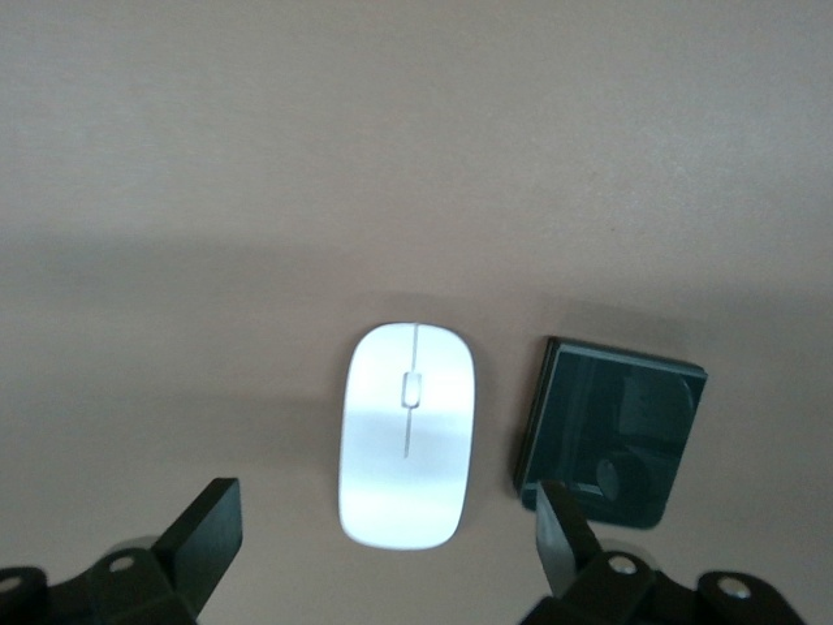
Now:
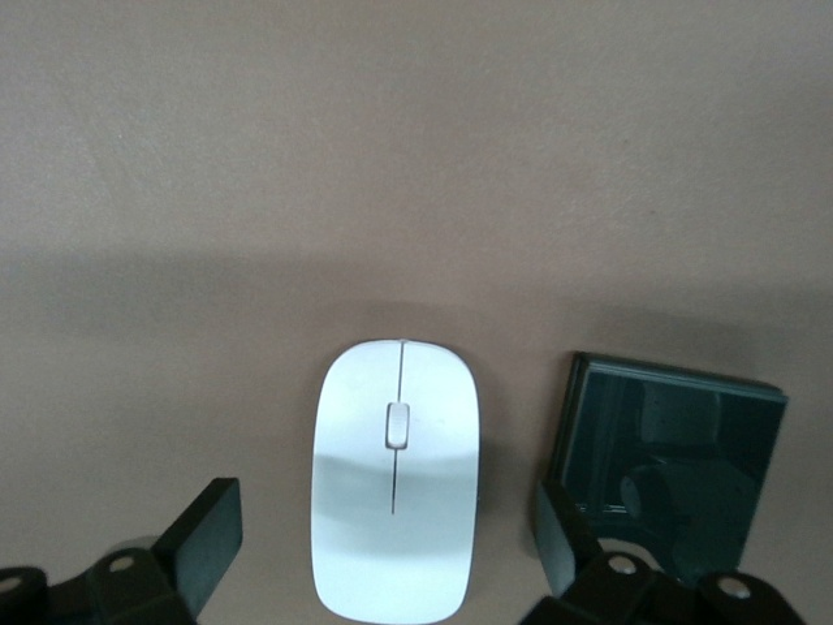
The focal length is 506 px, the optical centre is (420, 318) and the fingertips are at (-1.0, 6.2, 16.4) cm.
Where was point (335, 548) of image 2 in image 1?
[359, 485]
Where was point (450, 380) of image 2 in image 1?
[454, 356]
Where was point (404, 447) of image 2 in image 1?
[416, 406]
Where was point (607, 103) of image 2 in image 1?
[580, 143]
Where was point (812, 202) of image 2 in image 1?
[733, 226]
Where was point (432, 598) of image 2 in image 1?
[433, 527]
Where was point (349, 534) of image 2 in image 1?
[371, 474]
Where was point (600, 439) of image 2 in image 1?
[567, 405]
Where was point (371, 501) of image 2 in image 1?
[390, 448]
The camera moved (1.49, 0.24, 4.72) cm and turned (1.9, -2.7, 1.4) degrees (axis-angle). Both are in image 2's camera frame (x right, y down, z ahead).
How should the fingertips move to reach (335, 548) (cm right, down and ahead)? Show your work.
Same point in image 1: (359, 485)
Lens distortion: small
Without the rotation = (359, 485) rotated by (-1.9, 2.7, -1.4) degrees = (387, 504)
Parallax in x = 387 − 335 = 52 px
Pixels from centre = 387 − 420 = -33 px
Depth = (focal length × move right − pixels from centre × move ahead) / parallax = (506 × 1.49 − (-33) × 4.72) / 52 = (753.94 − (-155.76)) / 52 = 909.7 / 52 = 17.5 cm
Right of the camera = (x − centre x) × depth / focal length = (335 − 420) × 17.5 / 506 = -2.9 cm
Down from the camera = (y − centre y) × depth / focal length = (548 − 318) × 17.5 / 506 = 8.0 cm
Offset = (right, down, depth) − fingertips = (-2.9, 8.0, 17.5) − (-1.0, 6.2, 16.4) = (-1.9, 1.8, 1.1) cm
Between the fingers? no
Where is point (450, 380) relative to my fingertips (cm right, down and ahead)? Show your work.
Same point in image 1: (454, 356)
Lens distortion: small
Without the rotation = (454, 356) rotated by (-1.9, 2.7, -1.4) degrees = (479, 372)
Parallax in x = 479 − 450 = 29 px
Pixels from centre = 479 − 420 = 59 px
Depth = (focal length × move right − pixels from centre × move ahead) / parallax = (506 × 1.49 − 59 × 4.72) / 29 = (753.94 − 278.48) / 29 = 475.46 / 29 = 16.4 cm
Right of the camera = (x − centre x) × depth / focal length = (450 − 420) × 16.4 / 506 = 1.0 cm
Down from the camera = (y − centre y) × depth / focal length = (380 − 318) × 16.4 / 506 = 2.0 cm
Offset = (right, down, depth) − fingertips = (1.0, 2.0, 16.4) − (-1.0, 6.2, 16.4) = (2.0, -4.2, 0.0) cm
Between the fingers? no
